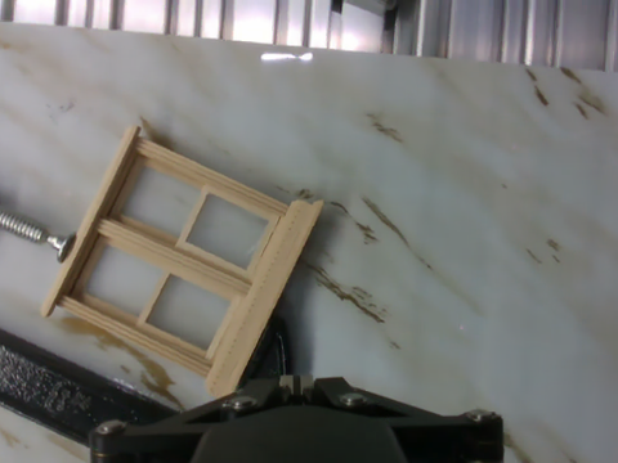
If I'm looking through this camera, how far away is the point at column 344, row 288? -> About 42.7 cm
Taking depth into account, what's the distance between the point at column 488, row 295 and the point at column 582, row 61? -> About 18.6 cm
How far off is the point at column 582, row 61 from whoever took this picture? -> About 43.0 cm
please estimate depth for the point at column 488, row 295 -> About 42.7 cm
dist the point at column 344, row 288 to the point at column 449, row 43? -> About 19.8 cm
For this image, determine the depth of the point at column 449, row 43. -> About 43.0 cm
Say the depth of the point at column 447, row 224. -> About 42.8 cm
